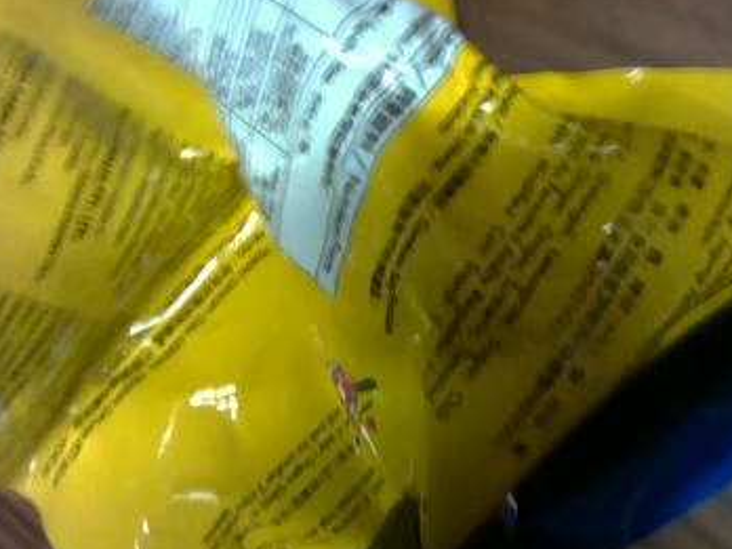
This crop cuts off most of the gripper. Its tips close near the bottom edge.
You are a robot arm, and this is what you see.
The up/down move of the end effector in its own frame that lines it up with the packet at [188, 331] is 2.1cm up.
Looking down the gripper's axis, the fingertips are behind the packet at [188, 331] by 2.4cm.
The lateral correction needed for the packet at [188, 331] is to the left.
